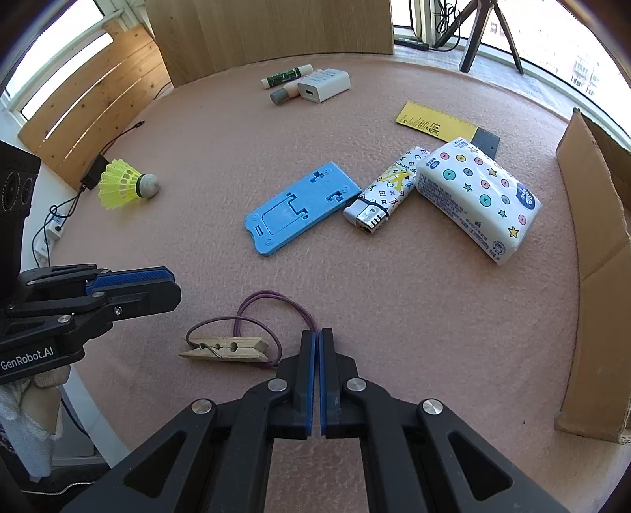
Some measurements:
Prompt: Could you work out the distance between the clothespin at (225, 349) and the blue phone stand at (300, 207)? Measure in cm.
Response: 9.9

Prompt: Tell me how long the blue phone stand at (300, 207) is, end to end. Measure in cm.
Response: 7.7

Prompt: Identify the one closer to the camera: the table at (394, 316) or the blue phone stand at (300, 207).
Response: table

